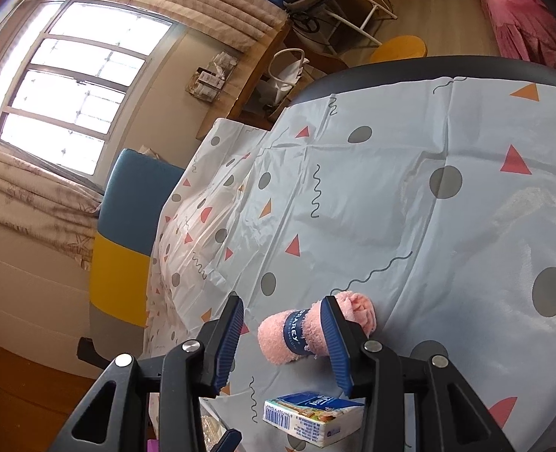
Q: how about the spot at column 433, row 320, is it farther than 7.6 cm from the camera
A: yes
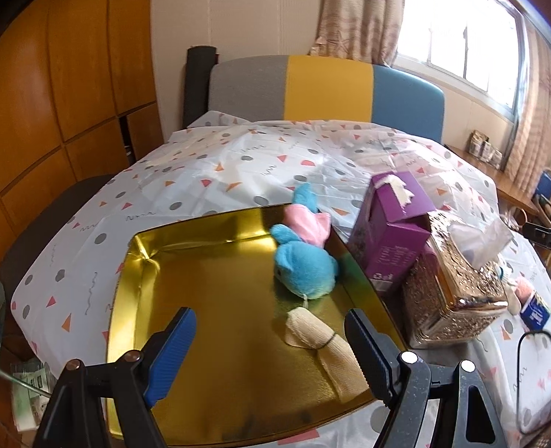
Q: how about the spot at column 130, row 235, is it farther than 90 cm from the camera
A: no
